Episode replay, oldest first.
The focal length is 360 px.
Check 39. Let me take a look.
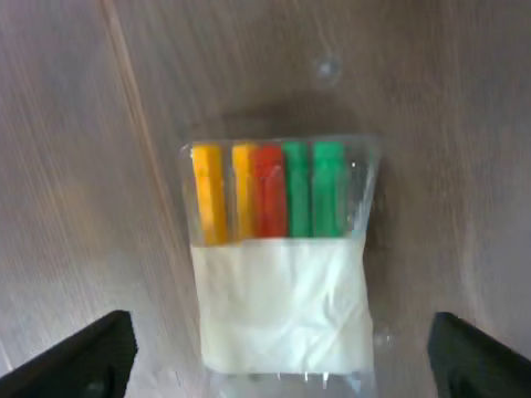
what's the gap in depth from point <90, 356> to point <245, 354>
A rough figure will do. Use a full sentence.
Relative to the camera, point <245, 354> is deeper than point <90, 356> by 0.06 metres.

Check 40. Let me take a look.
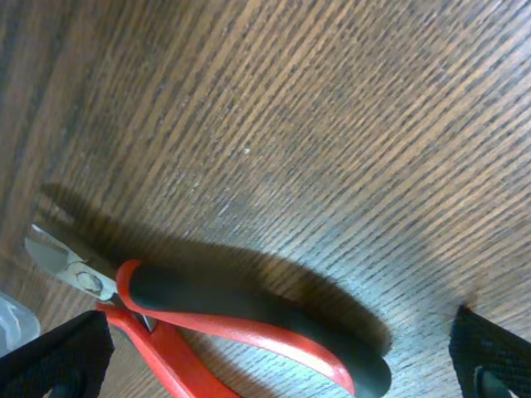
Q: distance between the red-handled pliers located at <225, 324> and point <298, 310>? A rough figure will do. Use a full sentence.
Between the red-handled pliers located at <225, 324> and point <298, 310>, the distance is 0.02 metres.

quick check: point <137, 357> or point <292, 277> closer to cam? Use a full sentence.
Out of point <137, 357> and point <292, 277>, closest to the camera is point <292, 277>.

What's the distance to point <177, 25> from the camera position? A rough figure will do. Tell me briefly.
Along the camera's viewing axis, point <177, 25> is 0.07 metres out.

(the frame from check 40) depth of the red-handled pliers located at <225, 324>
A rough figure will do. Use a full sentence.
The distance from the camera to the red-handled pliers located at <225, 324> comes out to 0.09 metres.

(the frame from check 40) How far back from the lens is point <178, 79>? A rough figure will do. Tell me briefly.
The range from the camera to point <178, 79> is 0.08 metres.

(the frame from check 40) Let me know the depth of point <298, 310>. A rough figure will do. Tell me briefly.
Point <298, 310> lies at roughly 0.10 metres from the camera.

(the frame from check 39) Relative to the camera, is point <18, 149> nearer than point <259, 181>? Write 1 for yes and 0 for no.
0

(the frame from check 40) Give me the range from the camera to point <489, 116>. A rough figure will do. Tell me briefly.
By my estimate, point <489, 116> is 0.07 metres from the camera.

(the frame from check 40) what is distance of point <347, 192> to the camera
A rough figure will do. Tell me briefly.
The depth of point <347, 192> is 0.08 metres.

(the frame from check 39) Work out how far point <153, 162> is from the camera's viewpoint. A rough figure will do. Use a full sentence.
The estimated depth of point <153, 162> from the camera is 0.16 metres.

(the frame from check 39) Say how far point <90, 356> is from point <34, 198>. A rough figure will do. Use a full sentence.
The vector from point <90, 356> to point <34, 198> has a length of 0.12 metres.

